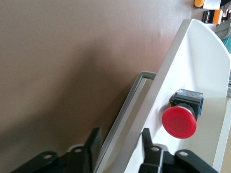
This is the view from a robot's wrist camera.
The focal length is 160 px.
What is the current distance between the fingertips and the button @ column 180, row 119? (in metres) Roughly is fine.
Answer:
0.07 metres
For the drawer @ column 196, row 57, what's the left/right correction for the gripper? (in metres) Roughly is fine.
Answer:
0.13 metres to the right
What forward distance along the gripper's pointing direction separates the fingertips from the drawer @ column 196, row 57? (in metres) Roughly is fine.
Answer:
0.13 metres
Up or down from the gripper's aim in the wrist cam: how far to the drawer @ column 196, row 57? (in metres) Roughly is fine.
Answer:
0.08 metres up
